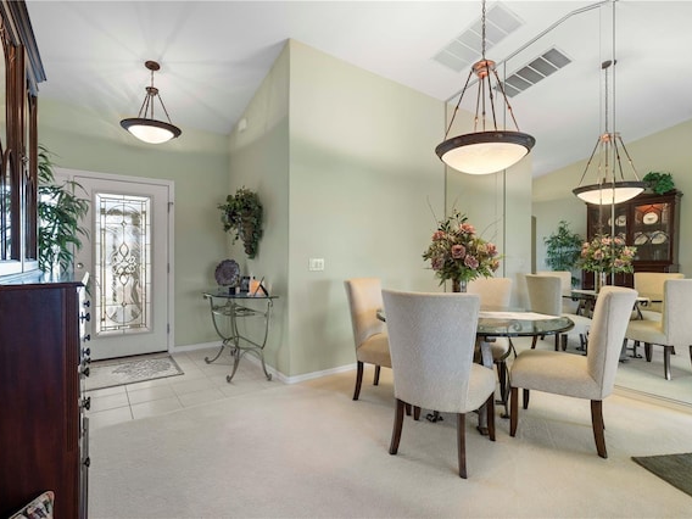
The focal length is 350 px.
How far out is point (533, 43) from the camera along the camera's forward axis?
3449mm

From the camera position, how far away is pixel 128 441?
234 cm

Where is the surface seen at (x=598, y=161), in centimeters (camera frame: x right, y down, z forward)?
(239, -93, 325)

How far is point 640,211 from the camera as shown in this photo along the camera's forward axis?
9.87ft

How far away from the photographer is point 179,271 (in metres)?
4.57

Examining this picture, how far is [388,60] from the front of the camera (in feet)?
12.1

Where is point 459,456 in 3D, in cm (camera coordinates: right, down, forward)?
(63, 109, 192)

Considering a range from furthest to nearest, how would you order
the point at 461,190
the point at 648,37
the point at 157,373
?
the point at 461,190, the point at 157,373, the point at 648,37

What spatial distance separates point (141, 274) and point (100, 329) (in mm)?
757

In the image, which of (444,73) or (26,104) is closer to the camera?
(26,104)

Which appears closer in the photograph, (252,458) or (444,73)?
(252,458)

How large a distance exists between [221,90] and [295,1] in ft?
4.92

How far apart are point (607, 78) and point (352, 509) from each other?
400 centimetres

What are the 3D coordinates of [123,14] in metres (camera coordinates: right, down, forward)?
(-1.80, -1.99, 2.86)

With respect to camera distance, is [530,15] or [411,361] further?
[530,15]

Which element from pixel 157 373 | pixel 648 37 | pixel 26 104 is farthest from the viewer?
pixel 157 373

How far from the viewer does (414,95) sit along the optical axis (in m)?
4.29

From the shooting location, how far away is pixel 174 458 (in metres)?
2.14

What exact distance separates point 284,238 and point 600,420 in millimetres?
2774

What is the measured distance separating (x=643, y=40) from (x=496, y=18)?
1229 millimetres

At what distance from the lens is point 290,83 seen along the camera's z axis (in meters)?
3.33

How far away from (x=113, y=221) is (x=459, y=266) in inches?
158

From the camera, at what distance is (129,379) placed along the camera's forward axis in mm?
3546
